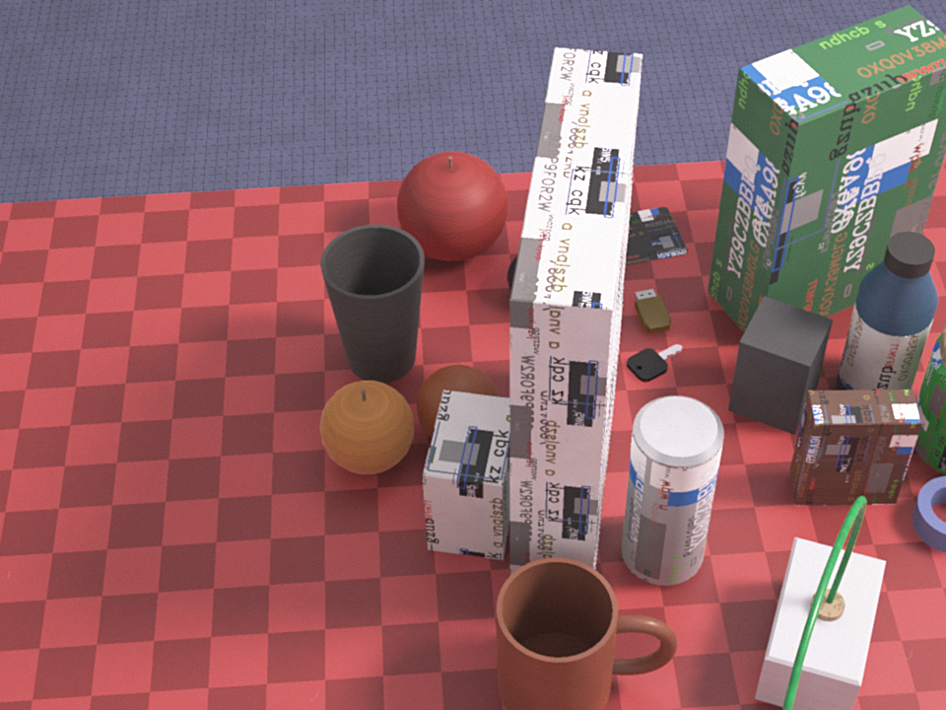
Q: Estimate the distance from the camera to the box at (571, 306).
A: I'd estimate 74.3 centimetres.
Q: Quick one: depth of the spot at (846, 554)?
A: Looks like 87.3 centimetres.
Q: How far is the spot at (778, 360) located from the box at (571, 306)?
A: About 30.9 centimetres.
